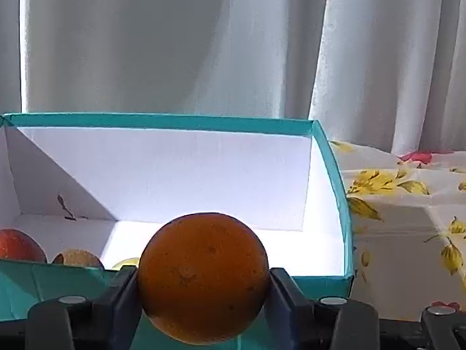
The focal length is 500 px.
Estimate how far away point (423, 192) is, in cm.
49.6
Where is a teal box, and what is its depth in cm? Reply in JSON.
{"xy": [85, 182], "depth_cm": 45.4}
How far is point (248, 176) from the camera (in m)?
0.431
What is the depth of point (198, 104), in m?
0.591
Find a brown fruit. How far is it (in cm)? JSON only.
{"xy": [203, 265], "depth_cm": 12.2}
